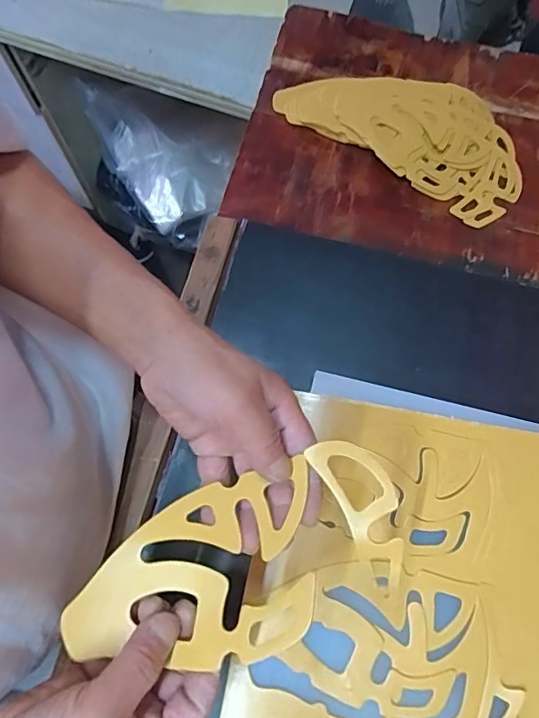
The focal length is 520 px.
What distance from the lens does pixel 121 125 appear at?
1.143 meters

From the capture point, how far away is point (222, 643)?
34.1 centimetres

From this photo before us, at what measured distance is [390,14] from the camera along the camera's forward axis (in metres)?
0.830

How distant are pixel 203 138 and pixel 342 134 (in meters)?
0.671

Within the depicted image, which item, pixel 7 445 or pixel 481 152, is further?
pixel 481 152

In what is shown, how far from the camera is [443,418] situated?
477 mm

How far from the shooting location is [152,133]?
1.157 meters

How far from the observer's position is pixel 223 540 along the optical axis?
14.00 inches

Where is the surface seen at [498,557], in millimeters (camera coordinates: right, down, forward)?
(198, 166, 444)

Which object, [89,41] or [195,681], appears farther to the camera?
[89,41]

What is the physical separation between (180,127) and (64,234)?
0.929 m

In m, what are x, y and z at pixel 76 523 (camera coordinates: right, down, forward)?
(-0.130, 0.110, 0.386)

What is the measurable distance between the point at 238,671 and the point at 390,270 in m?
0.392

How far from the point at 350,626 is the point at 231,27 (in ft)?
2.920

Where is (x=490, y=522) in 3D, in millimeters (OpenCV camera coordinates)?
(196, 140, 452)

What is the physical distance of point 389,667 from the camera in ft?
1.400

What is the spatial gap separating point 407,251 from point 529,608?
0.357m

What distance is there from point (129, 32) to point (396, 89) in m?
0.501

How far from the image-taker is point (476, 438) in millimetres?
469

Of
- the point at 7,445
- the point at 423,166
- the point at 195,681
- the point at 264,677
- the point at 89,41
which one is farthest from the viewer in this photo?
the point at 89,41

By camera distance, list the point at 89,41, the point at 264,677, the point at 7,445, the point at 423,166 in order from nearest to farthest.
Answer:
the point at 7,445, the point at 264,677, the point at 423,166, the point at 89,41

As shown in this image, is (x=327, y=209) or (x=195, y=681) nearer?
(x=195, y=681)

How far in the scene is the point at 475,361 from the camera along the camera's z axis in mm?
524
